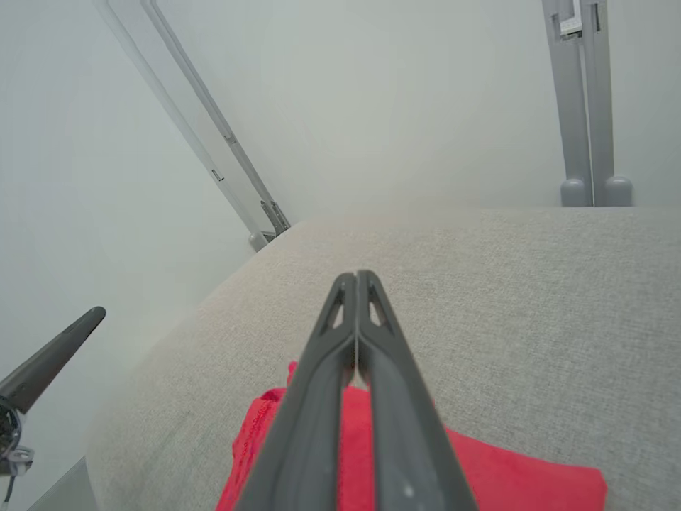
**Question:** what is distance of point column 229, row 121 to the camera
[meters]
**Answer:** 1.191 meters

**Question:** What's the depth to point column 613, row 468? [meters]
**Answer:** 0.173 meters

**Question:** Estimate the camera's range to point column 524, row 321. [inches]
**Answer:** 10.5 inches

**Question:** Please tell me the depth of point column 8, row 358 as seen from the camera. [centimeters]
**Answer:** 74.8 centimeters

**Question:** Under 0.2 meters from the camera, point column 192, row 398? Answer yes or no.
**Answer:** no

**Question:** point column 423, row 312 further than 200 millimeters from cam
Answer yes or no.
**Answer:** yes

